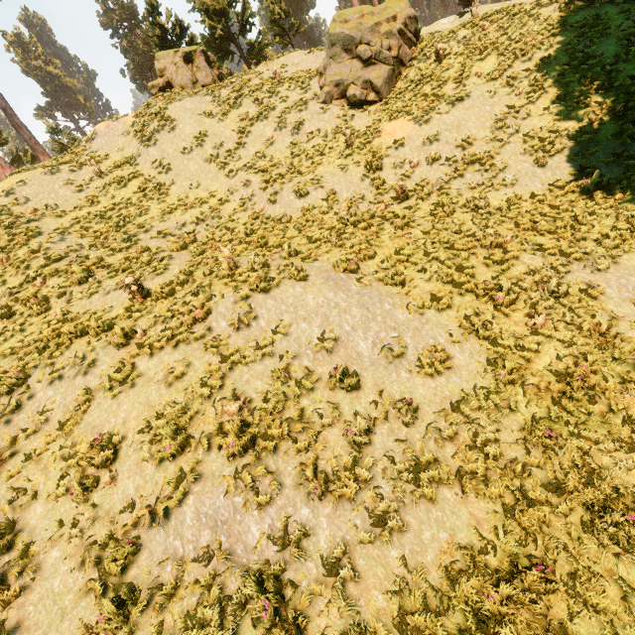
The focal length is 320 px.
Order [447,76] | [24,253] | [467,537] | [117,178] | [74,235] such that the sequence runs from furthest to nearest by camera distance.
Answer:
1. [117,178]
2. [447,76]
3. [74,235]
4. [24,253]
5. [467,537]

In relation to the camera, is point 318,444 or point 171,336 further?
point 171,336

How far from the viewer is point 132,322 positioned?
27.6 feet

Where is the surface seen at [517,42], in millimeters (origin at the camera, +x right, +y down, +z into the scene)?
(8471, -11666, 13453)

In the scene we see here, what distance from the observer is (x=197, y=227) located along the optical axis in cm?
1330

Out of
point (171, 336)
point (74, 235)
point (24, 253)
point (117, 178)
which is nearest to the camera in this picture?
point (171, 336)

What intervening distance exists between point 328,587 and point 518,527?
3.08 metres

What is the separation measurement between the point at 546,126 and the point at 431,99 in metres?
4.69

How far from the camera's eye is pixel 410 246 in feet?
30.9

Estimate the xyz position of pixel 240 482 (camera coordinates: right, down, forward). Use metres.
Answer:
(-1.29, 2.78, 5.34)

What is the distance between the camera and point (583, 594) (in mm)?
4352

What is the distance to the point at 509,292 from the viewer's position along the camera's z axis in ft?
25.9

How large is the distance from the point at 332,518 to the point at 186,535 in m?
2.32

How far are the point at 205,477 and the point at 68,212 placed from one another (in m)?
14.7

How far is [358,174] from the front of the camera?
13.2m

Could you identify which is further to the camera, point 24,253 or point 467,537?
point 24,253

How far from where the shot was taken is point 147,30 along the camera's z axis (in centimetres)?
4881

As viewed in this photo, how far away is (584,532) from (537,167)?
11.3 metres

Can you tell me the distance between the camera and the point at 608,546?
4578 millimetres

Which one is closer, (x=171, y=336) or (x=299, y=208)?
(x=171, y=336)

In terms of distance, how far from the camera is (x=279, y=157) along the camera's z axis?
14.9 meters

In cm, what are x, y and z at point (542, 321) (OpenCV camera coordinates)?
(512, 10, 724)

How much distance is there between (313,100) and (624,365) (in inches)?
659
